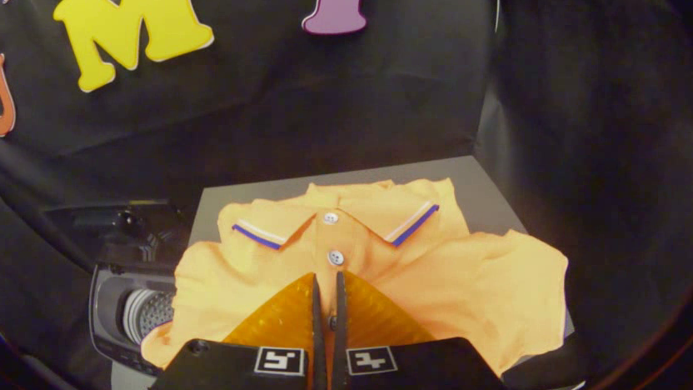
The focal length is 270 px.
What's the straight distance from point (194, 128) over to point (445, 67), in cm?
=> ~63.0 centimeters
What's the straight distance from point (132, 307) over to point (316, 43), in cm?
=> ~85.7 centimeters
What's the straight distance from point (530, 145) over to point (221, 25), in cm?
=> ~70.4 centimeters
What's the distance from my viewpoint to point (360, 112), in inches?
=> ~26.6 inches
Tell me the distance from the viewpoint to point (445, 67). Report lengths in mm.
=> ~523 millimeters
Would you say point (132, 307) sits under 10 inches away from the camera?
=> no
